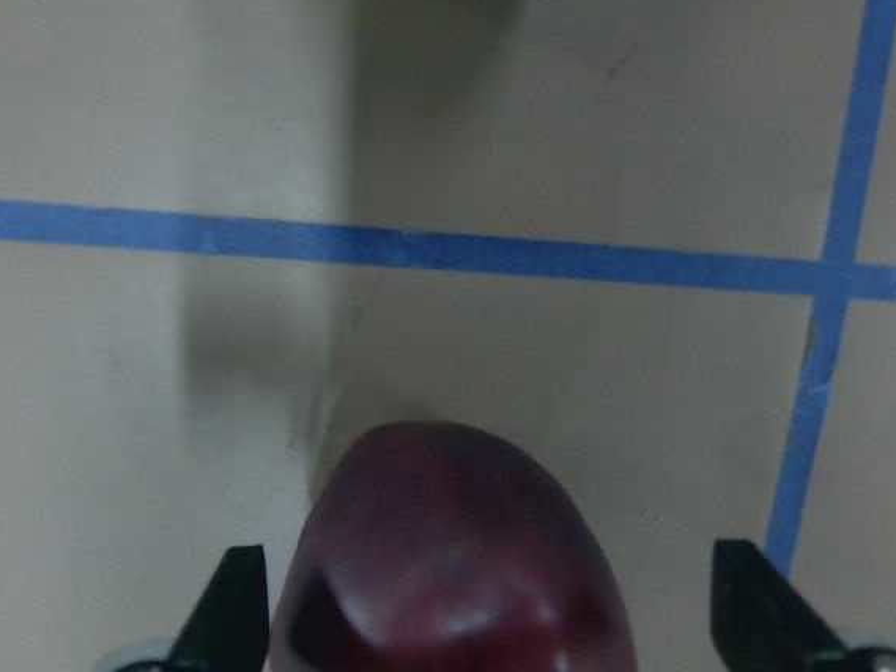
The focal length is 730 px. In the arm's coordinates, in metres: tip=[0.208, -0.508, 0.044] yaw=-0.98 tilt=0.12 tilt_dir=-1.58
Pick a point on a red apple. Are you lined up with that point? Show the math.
Red apple: pixel (446, 557)
Where the gripper would land: (484, 558)
Offset right in the image ≈ -0.010 m
Offset up in the image ≈ 0.009 m
Image right, in the arm's axes = (cos(yaw), sin(yaw)) = (cos(-0.98), sin(-0.98)) = (0.557, -0.830)
Image up, in the arm's axes = (-sin(yaw), cos(yaw)) = (0.830, 0.557)
Move = offset right × image right + offset up × image up = -0.010 × (0.557, -0.830) + 0.009 × (0.830, 0.557) = (0.002, 0.013) m
Target = tip + move = (0.208, -0.508) + (0.002, 0.013) = (0.210, -0.495) m
Distance to move = √(0.002² + 0.013²) = 0.013 m
Lined up (within 0.02 m)? 0.013 < 0.02, so yes
